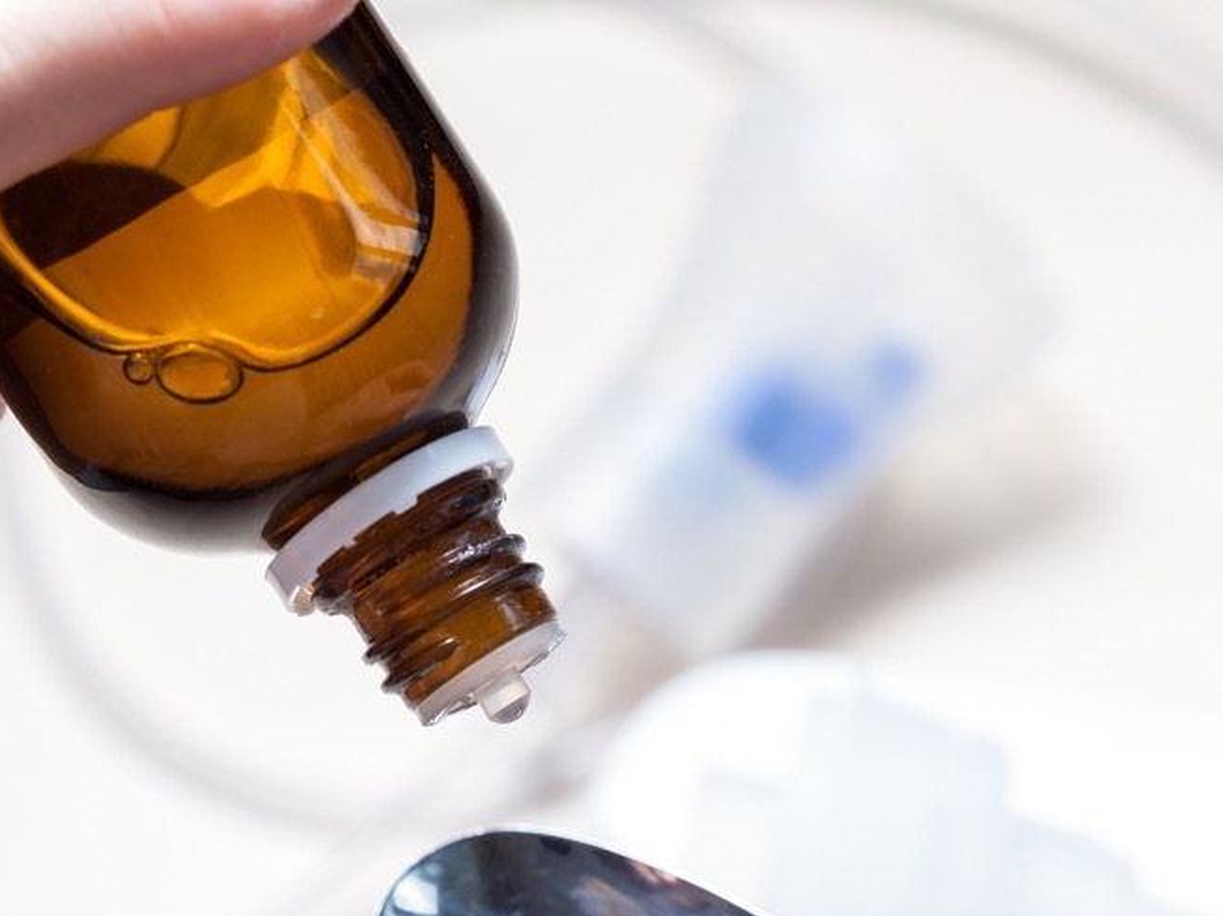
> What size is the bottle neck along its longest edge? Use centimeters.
2.2 centimetres
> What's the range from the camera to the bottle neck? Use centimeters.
23.7 centimetres
